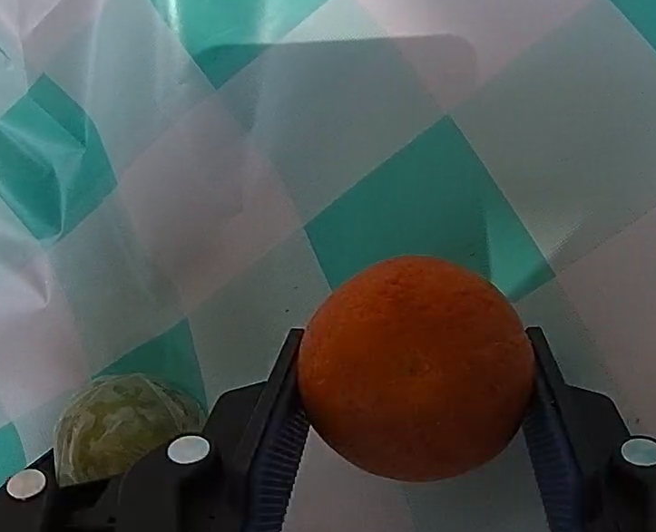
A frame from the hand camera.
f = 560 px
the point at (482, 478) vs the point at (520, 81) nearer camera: point at (482, 478)
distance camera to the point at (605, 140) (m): 0.127
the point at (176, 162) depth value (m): 0.188
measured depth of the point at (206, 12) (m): 0.167
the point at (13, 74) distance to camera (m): 0.181
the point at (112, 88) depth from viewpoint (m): 0.183
